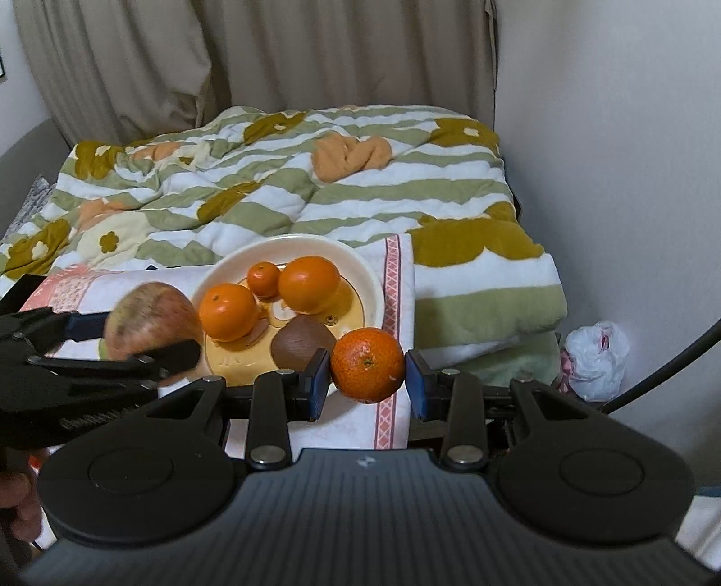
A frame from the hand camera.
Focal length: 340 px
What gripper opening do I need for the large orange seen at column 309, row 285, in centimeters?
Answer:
About 5.8 cm, judging by the image.
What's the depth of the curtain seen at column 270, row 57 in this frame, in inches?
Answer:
About 44.3 in.
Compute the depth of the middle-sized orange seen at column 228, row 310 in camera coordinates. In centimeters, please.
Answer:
Its depth is about 28.4 cm.
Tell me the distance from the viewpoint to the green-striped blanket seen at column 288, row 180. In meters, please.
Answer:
Roughly 0.767 m from the viewpoint.
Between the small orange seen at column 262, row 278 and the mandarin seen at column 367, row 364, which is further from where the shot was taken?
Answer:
The small orange is deeper.
